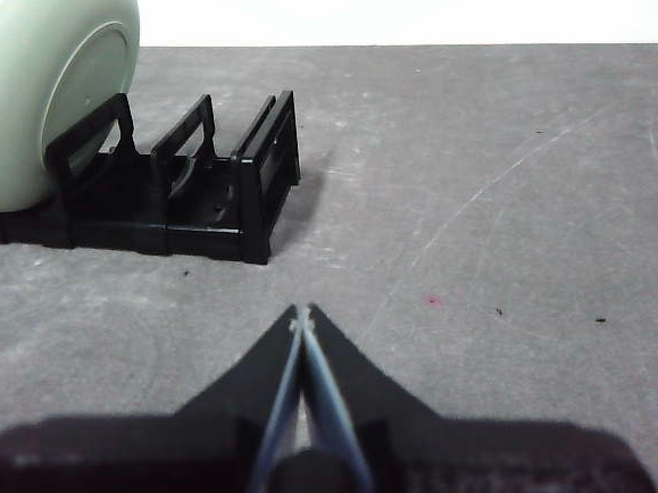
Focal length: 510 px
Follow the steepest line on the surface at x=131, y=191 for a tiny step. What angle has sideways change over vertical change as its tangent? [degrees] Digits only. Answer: 84
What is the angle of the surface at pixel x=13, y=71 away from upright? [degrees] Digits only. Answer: 8
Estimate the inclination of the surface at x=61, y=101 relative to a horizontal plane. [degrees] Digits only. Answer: 62
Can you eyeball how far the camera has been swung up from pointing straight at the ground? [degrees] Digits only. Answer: 52
